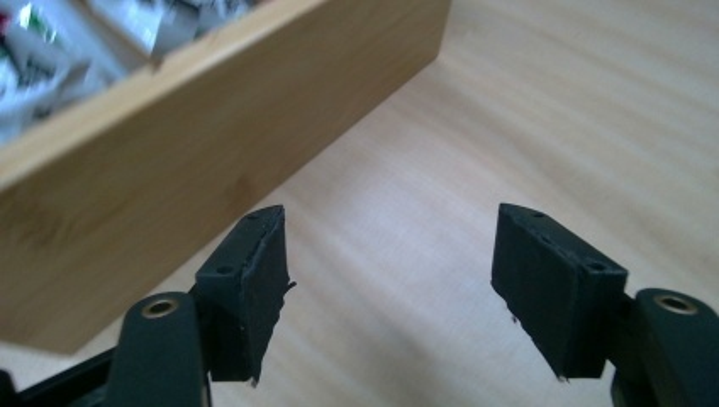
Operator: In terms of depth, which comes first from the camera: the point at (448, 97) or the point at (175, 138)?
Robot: the point at (175, 138)
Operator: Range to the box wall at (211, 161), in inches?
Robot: 5.0 inches
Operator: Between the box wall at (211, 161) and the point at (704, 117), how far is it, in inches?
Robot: 10.1 inches
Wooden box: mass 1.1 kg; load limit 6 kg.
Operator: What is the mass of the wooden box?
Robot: 1.1 kg
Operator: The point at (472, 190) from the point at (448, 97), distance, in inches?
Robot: 2.4 inches
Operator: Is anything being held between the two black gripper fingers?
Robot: No, the space between the fingers is empty.
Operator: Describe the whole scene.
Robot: Two black gripper fingers are held open over a pale wood-grain surface. A wooden box sits at the upper left, with blurry white and silvery items, possibly packets, inside it.
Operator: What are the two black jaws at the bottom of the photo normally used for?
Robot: They are used for gripping and picking up objects.
